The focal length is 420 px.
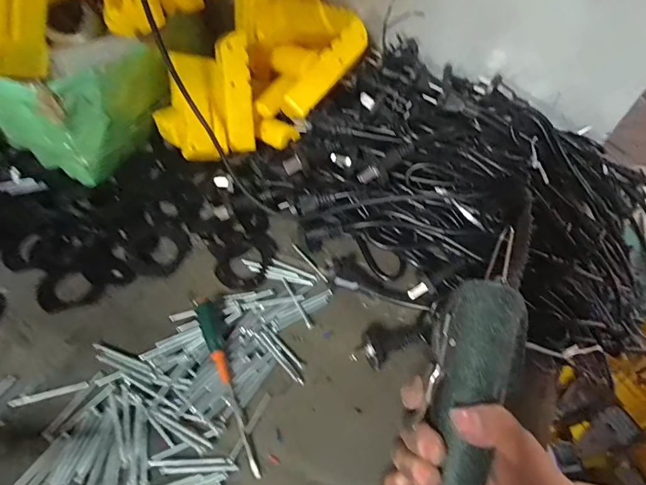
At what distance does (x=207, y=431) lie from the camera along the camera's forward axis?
1.086 ft

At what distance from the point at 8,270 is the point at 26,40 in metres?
0.21

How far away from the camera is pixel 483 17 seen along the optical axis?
43.1 cm

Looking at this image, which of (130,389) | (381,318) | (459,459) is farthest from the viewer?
(381,318)

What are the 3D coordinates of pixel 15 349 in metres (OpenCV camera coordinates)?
(-0.260, 0.092, 0.371)

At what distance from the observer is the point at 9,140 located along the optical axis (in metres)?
0.46

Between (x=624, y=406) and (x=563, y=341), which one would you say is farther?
(x=624, y=406)

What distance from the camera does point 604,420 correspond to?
879 millimetres

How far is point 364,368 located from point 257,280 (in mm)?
135

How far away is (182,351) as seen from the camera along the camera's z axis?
0.37m

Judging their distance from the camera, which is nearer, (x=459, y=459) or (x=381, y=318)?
(x=459, y=459)

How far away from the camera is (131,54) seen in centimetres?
42.6

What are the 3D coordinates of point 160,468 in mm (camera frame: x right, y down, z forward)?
(-122, 171, 321)

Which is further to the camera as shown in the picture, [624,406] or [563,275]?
[624,406]

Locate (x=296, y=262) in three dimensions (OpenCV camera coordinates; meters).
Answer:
(-0.026, 0.021, 0.426)

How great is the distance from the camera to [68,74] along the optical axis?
41.2cm

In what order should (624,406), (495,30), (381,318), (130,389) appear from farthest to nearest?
(624,406) → (495,30) → (381,318) → (130,389)

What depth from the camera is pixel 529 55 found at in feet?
1.43

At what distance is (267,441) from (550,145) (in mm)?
395

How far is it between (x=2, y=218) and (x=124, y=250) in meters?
0.12

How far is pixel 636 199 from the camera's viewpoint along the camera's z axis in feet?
1.46

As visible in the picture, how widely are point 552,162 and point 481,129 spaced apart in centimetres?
8.1

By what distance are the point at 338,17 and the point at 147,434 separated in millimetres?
437
